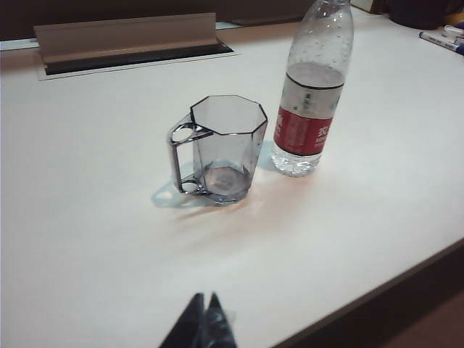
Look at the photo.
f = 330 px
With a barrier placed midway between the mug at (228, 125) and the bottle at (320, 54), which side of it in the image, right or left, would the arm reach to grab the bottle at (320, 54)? right
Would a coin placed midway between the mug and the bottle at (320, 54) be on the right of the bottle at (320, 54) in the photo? no
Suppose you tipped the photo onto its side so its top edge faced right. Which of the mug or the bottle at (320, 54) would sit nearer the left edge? the mug
